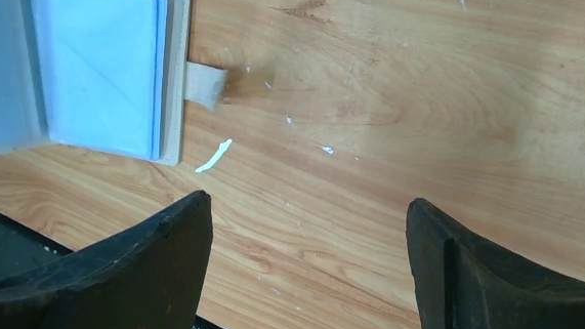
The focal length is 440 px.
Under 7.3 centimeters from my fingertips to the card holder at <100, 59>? No.
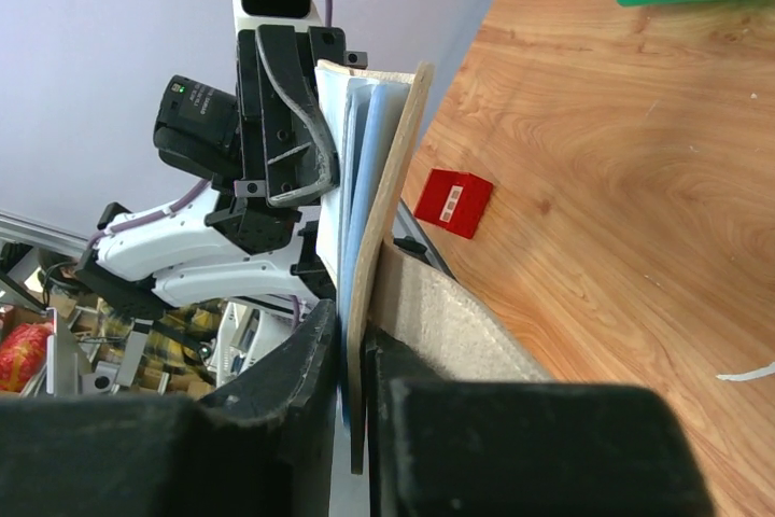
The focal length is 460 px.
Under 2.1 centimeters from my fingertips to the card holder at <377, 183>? No.
